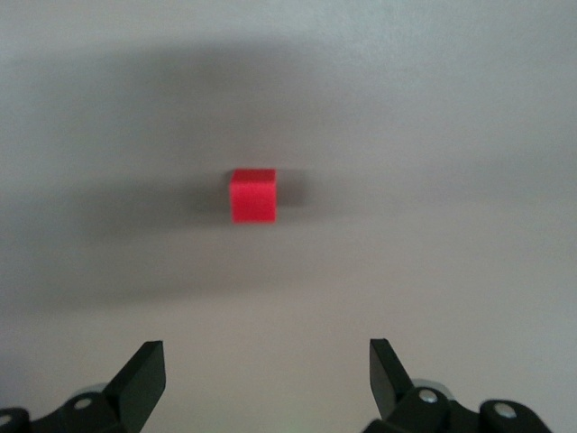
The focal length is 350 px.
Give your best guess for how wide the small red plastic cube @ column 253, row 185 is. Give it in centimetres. 3.6 cm
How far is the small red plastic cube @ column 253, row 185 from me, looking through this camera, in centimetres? 26.8 cm
